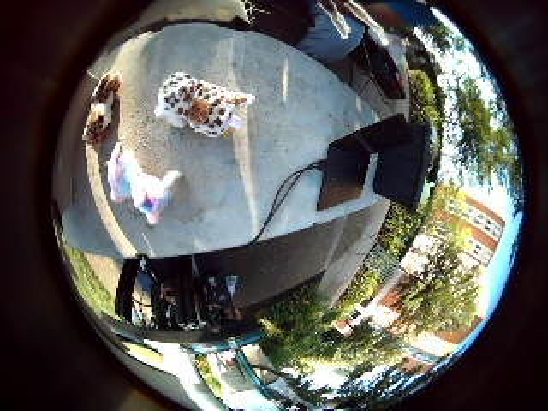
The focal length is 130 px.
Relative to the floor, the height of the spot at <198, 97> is 0.074 m.
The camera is 0.293 m above the floor.
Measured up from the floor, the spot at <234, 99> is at 0.079 m.
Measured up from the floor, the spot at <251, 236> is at 0.000 m.
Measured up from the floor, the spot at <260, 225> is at 0.000 m.
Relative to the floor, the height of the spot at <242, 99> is 0.083 m.
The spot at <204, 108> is 0.101 m above the floor.
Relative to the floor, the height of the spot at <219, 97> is 0.082 m.
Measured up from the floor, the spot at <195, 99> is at 0.076 m.
